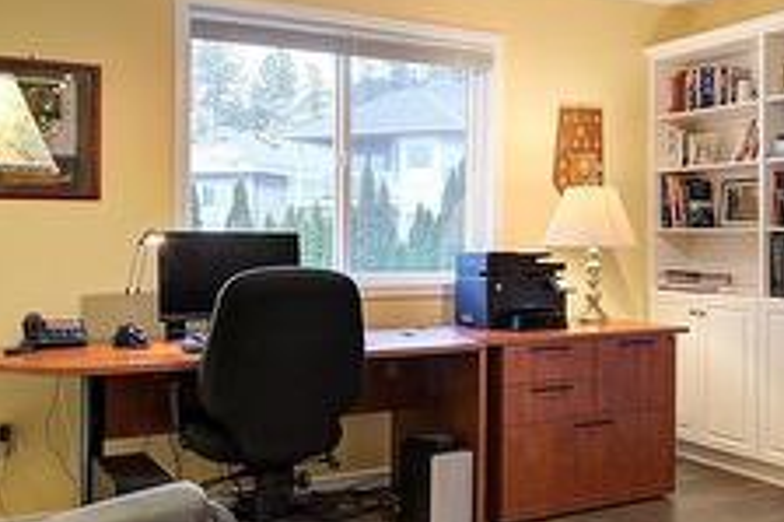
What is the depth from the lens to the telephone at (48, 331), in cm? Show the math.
Opposite edges: (20, 333), (87, 330)
Physical span across the view: about 22.8 cm
Apparent span = sqrt((87 - 20)^2 + (333 - 330)^2) = 67 px
Focal length: about 910 px
Distance = focal length * physical span / apparent span = 910 * 22.8 / 67 = 309.7 cm
